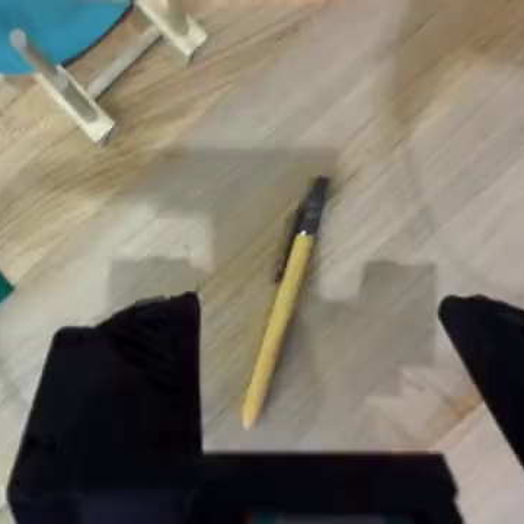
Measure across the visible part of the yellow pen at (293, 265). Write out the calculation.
Actual size ≈ 14.6 cm
Opposite edges: (243, 426), (322, 176)
Size in pixels = √((322 - 243)² + (426 - 176)²) = 262 px
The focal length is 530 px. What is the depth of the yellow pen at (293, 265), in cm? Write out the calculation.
Depth = focal length × actual size / size in pixels = 530 × 14.6 / 262 = 29.5 cm
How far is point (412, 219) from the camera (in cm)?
29.8
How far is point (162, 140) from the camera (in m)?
0.299
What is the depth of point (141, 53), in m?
0.291
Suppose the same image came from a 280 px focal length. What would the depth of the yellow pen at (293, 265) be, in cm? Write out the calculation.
Depth = focal length × actual size / size in pixels = 280 × 14.6 / 262 = 15.6 cm
